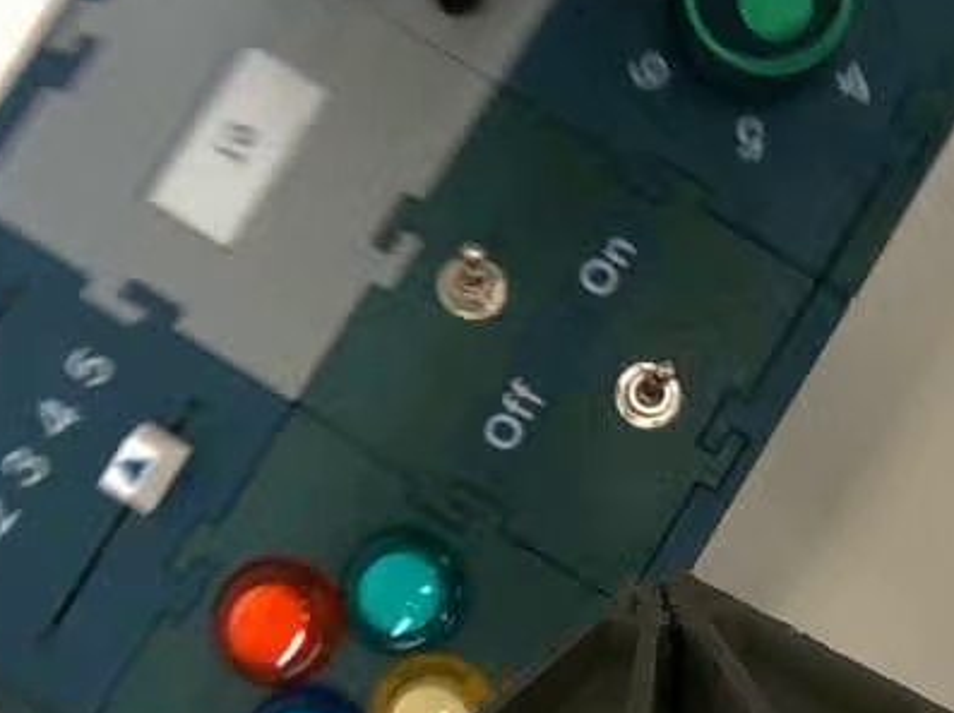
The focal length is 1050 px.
If you measured straight from the top switch at pixel (472, 284) to the white label at pixel (236, 145) with a ruler, what would you get, in m? Tell me briefly.
Around 0.072 metres.
Give me the longest visible dimension of the white label. (in m) Tell me briefly.
Maybe 0.050 metres.
Let's figure out how wide the white label is. (in m) Answer in a sentence.
It's about 0.027 metres across.
What is the distance between the camera and the top switch, in m? Tell me briefly.
Around 0.272 metres.
